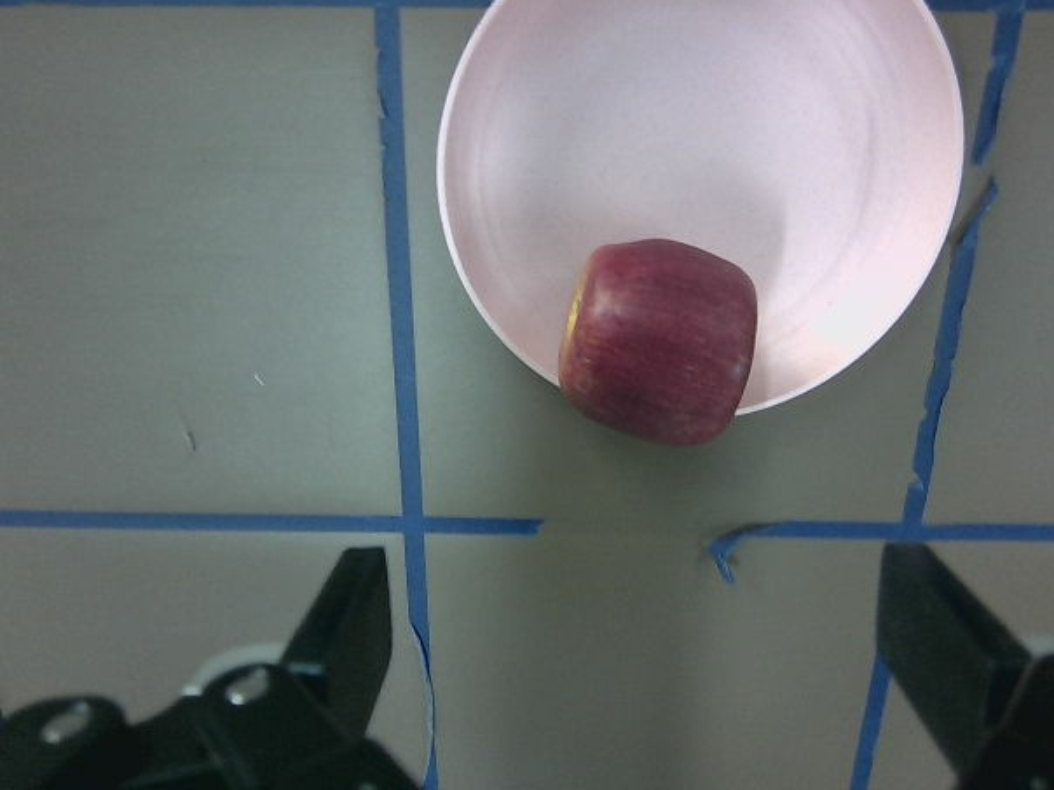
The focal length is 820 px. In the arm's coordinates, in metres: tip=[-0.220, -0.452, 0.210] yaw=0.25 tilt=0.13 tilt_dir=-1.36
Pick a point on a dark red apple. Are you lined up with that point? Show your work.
Dark red apple: pixel (660, 326)
Going straight down, the gripper lands at: (615, 357)
Error right in the picture ~ 0.015 m
Error up in the picture ~ 0.011 m
Picture right, in the arm's axes = (cos(yaw), sin(yaw)) = (cos(0.25), sin(0.25)) = (0.969, 0.247)
Picture up, in the arm's axes = (-sin(yaw), cos(yaw)) = (-0.247, 0.969)
Move = error right * picture right + error up * picture up = 0.015 * (0.969, 0.247) + 0.011 * (-0.247, 0.969) = (0.012, 0.014) m
Goal = tip + move = (-0.220, -0.452) + (0.012, 0.014) = (-0.208, -0.438) m
Distance to move = sqrt(0.012**2 + 0.014**2) = 0.018 m
Lined up (within 0.02 m)? 0.018 < 0.02, so yes
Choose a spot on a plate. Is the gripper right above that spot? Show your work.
Plate: pixel (754, 108)
Going straight down, the gripper lands at: (615, 357)
Error right in the picture ~ 0.056 m
Error up in the picture ~ 0.079 m
Picture right, in the arm's axes = (cos(yaw), sin(yaw)) = (cos(0.25), sin(0.25)) = (0.969, 0.247)
Picture up, in the arm's axes = (-sin(yaw), cos(yaw)) = (-0.247, 0.969)
Move = error right * picture right + error up * picture up = 0.056 * (0.969, 0.247) + 0.079 * (-0.247, 0.969) = (0.035, 0.090) m
Goal = tip + move = (-0.220, -0.452) + (0.035, 0.090) = (-0.185, -0.362) m
Distance to move = sqrt(0.035**2 + 0.090**2) = 0.097 m
Lined up (within 0.02 m)? 0.097 >= 0.02, so no
